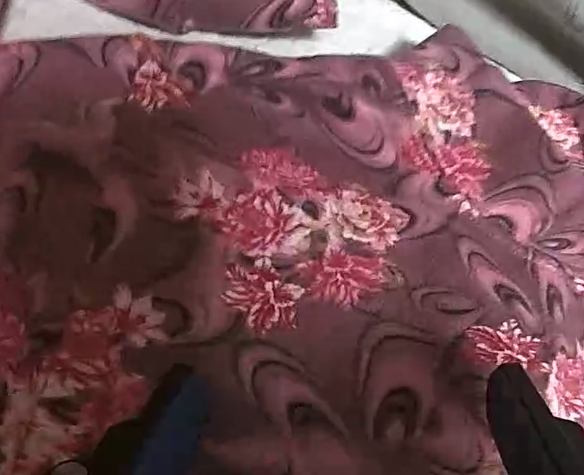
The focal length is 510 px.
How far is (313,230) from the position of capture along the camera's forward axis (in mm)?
139

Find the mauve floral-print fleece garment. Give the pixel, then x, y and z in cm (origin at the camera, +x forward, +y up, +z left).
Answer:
(287,276), at (13.2, -1.0, 0.1)

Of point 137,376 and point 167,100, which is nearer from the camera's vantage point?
point 137,376

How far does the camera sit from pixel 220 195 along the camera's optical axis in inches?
5.42

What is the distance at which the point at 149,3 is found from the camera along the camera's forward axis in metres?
0.165

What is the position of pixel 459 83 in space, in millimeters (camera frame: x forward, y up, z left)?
(166, 54, -58)

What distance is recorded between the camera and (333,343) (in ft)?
0.414

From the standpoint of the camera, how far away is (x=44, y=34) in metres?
0.153

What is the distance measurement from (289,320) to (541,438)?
0.067 m

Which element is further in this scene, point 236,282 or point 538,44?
point 538,44

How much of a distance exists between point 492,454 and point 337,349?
0.050 metres

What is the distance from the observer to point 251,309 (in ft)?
0.413

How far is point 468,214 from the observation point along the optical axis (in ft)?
0.508

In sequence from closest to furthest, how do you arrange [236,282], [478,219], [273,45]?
1. [236,282]
2. [478,219]
3. [273,45]

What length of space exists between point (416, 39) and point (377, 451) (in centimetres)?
19.3

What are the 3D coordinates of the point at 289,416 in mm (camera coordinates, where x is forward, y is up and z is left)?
(115, -42, 1)

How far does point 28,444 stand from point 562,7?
0.878ft

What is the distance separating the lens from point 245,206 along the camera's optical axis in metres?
0.138
